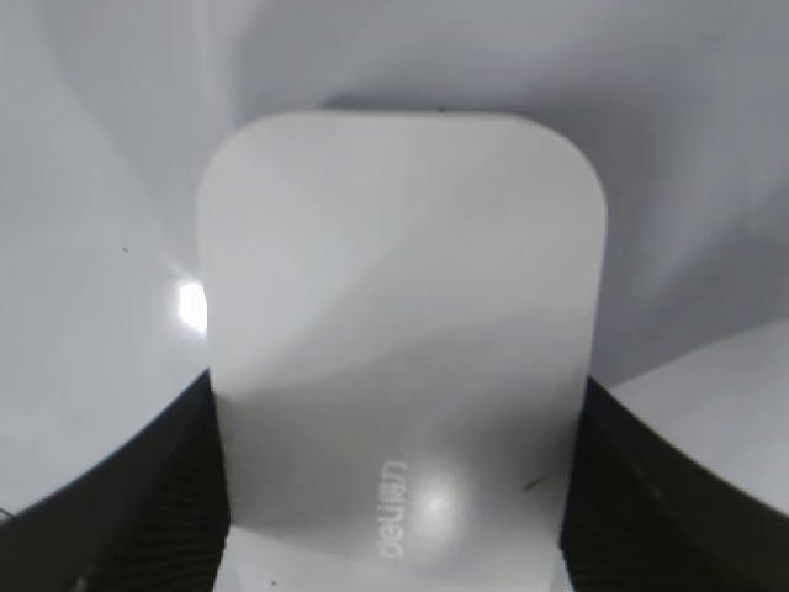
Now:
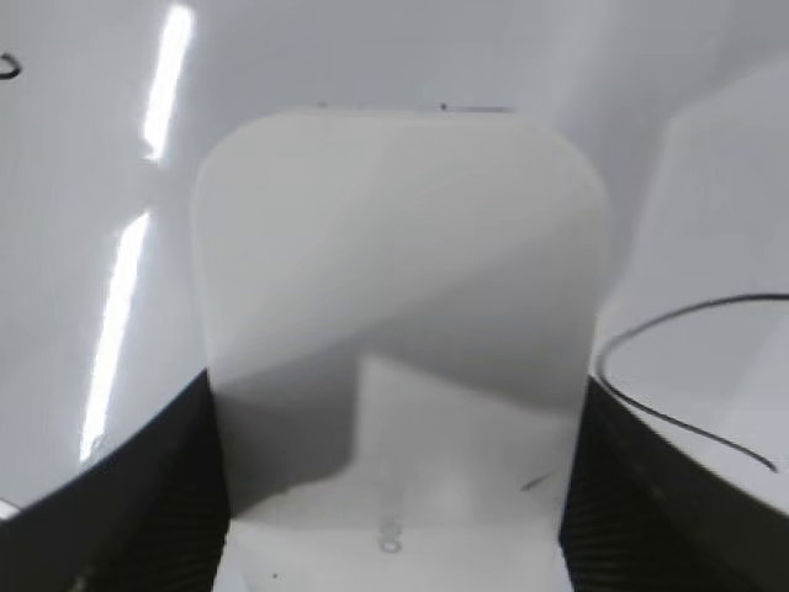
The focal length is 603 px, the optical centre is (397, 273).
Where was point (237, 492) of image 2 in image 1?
moved
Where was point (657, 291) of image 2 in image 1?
out of view
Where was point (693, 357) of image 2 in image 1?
out of view
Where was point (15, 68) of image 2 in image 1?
out of view
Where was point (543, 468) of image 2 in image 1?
moved
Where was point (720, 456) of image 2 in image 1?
out of view
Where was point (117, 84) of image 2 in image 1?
out of view
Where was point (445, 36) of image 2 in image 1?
out of view
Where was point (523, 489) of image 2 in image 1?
moved
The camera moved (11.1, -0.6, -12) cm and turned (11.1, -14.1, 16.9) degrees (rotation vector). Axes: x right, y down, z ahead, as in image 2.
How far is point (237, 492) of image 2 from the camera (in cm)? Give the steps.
Match in image 1: it moved, so can't triangulate
Depth by eye ≈ 10.8 cm
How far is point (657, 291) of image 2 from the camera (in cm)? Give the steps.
Match in image 1: out of view, so can't triangulate
Depth by eye ≈ 19.5 cm
